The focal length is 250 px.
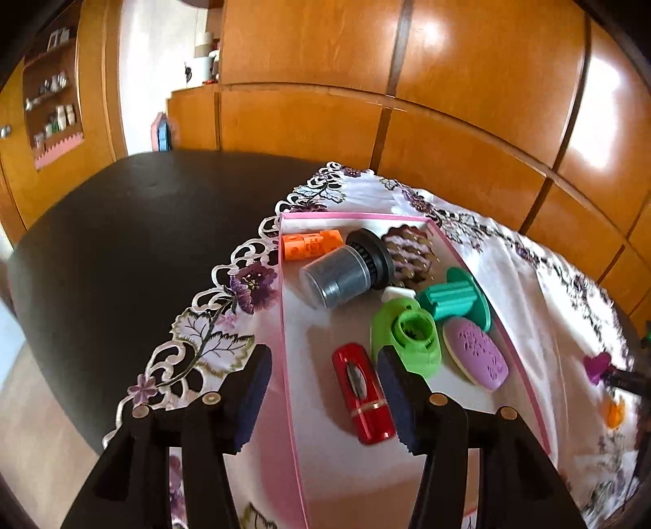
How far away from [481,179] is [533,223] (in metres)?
0.178

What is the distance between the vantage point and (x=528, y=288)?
0.920 ft

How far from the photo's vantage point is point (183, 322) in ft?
0.624

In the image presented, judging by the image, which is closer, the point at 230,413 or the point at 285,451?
the point at 230,413

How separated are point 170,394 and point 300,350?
107 millimetres

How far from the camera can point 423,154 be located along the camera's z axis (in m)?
0.417

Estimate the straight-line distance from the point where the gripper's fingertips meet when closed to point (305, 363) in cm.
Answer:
5.4

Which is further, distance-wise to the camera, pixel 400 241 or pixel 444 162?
pixel 444 162

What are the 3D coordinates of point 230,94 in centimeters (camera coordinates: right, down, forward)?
(-20.9, -42.8, 41.4)

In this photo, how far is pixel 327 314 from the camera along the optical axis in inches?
8.26

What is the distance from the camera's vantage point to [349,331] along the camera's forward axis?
7.90 inches

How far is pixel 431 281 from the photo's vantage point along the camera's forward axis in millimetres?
247

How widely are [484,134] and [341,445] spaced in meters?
0.531

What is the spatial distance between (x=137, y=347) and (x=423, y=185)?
0.539 metres

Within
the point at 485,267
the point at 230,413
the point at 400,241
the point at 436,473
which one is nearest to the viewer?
the point at 436,473

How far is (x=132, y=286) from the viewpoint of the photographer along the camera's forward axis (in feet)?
0.685

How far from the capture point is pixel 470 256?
296mm

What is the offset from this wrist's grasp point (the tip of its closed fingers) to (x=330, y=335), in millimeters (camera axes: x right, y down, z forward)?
(6, 6, 66)

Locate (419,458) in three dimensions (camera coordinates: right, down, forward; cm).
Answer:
(6.5, 11.9, 13.2)

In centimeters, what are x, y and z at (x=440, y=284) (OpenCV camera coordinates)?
(10.1, 0.0, 20.2)

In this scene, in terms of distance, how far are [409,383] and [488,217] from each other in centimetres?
47.3

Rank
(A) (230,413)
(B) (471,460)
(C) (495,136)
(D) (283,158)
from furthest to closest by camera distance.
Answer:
(D) (283,158), (C) (495,136), (B) (471,460), (A) (230,413)

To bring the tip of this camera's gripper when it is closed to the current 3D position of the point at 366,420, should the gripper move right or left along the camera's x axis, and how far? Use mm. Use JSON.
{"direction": "right", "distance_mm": 26}

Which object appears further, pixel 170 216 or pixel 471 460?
pixel 170 216

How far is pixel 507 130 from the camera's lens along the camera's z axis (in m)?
0.313

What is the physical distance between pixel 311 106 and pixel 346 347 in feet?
1.538

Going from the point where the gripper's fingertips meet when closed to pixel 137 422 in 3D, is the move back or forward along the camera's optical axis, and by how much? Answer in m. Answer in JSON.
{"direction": "back", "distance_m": 0.078}
